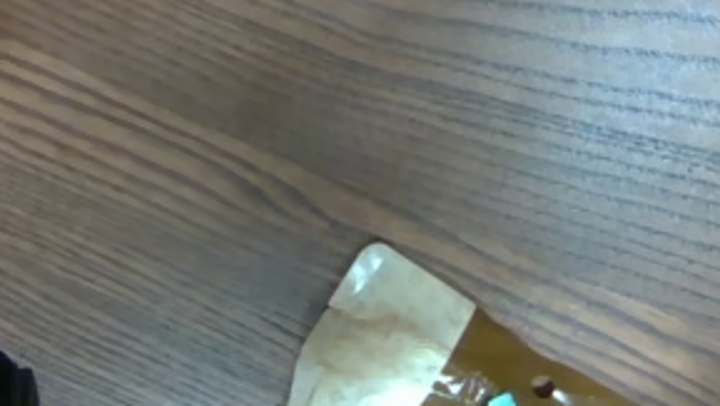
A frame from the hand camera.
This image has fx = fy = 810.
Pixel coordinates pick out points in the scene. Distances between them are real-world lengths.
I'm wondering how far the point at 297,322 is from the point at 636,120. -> Approximately 0.135 meters
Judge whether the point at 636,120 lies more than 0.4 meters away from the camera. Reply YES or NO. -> NO
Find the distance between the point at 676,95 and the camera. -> Approximately 0.263 meters
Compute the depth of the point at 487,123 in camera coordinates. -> Approximately 0.271 meters
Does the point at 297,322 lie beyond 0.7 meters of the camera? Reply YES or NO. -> NO
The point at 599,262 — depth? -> Approximately 0.276 meters
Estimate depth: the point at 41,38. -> Approximately 0.281 meters
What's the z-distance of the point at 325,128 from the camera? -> Approximately 0.276 meters
